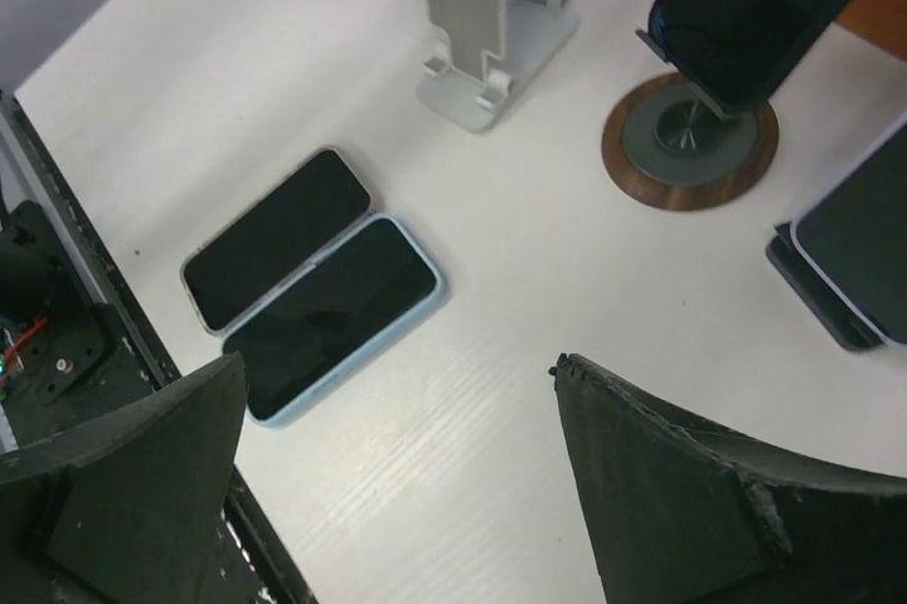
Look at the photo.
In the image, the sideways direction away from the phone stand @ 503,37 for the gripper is left.
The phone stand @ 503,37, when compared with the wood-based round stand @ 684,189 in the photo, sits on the left.
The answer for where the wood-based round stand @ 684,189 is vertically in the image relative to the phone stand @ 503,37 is down.
